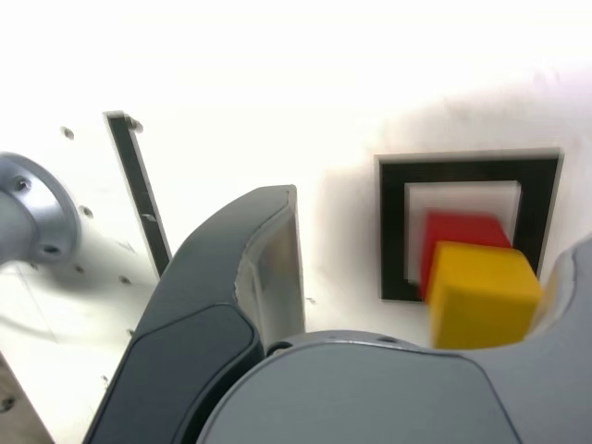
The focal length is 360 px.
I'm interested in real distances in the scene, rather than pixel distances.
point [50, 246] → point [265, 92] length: 238 millimetres.
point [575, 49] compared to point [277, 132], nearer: Point [575, 49].
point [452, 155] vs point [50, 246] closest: Point [452, 155].
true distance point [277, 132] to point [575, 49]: 159 millimetres.
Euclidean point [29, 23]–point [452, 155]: 291 millimetres.
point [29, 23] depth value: 244 millimetres.
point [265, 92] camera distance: 221 millimetres.
